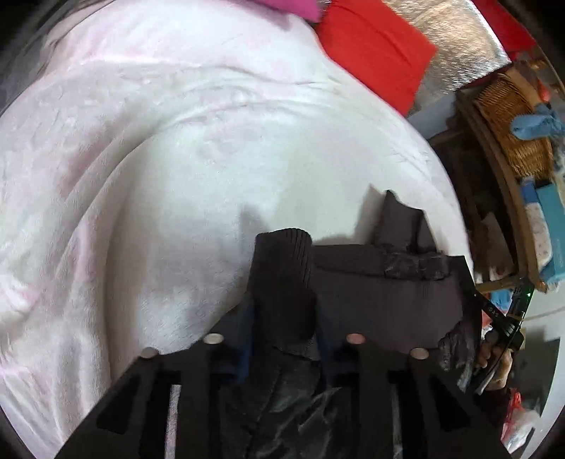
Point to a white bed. x=177, y=177
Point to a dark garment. x=381, y=293
